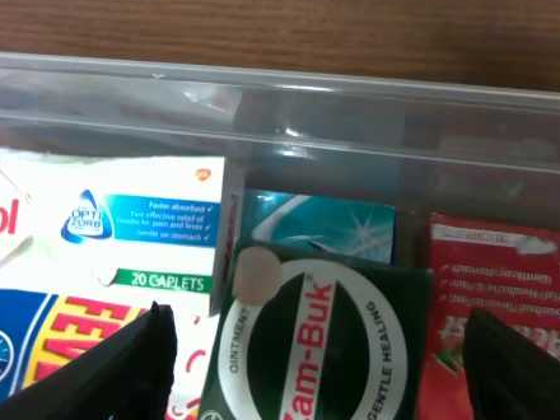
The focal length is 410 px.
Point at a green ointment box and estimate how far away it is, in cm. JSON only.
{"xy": [316, 358], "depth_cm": 11.7}
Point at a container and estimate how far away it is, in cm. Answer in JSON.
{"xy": [545, 159], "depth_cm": 11.4}
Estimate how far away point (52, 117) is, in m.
0.139
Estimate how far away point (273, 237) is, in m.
0.154
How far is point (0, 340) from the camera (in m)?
0.156
